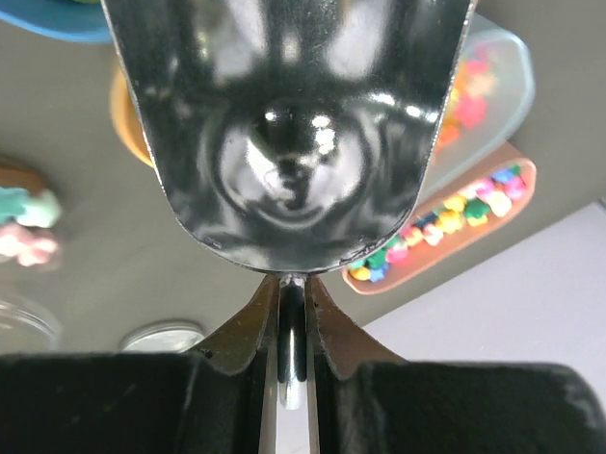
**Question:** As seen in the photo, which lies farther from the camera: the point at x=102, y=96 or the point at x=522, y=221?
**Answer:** point at x=522, y=221

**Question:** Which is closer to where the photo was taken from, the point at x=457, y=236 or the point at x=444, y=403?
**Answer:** point at x=444, y=403

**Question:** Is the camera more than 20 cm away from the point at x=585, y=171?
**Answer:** Yes

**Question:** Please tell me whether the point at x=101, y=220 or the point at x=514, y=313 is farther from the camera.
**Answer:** point at x=514, y=313

